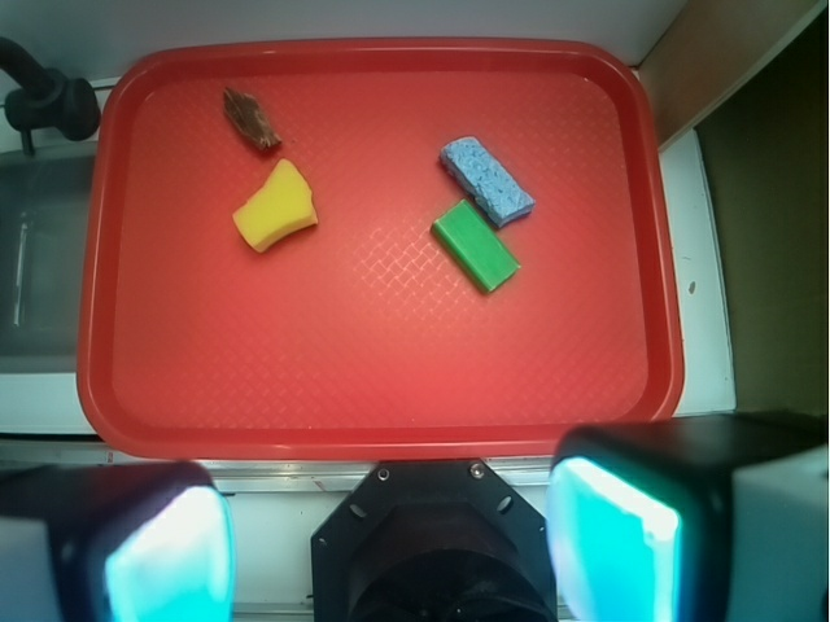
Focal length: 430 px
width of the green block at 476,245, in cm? 3 centimeters
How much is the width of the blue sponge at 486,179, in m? 0.03 meters
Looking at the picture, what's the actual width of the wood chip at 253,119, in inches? 1 inch
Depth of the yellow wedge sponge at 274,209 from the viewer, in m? 0.29 meters
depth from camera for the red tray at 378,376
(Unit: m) 0.29 meters
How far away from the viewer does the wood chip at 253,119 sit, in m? 0.30 meters
